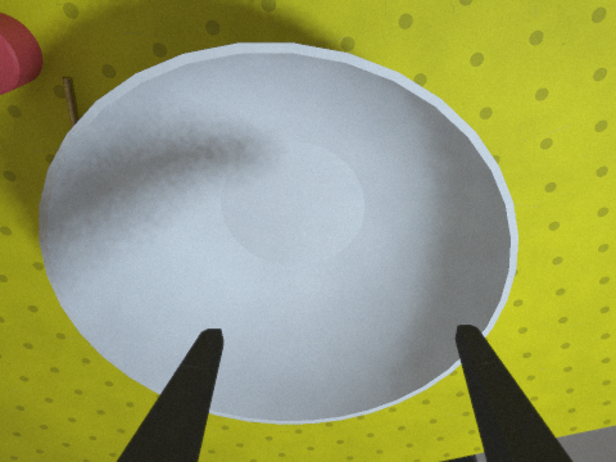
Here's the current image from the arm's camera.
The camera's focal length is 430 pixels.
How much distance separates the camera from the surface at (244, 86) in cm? Approximately 18.6 cm
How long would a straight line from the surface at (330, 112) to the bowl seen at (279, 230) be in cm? Approximately 7.8 cm
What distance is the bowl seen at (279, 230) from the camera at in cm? Approximately 25.2 cm
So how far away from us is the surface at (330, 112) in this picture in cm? Approximately 20.4 cm
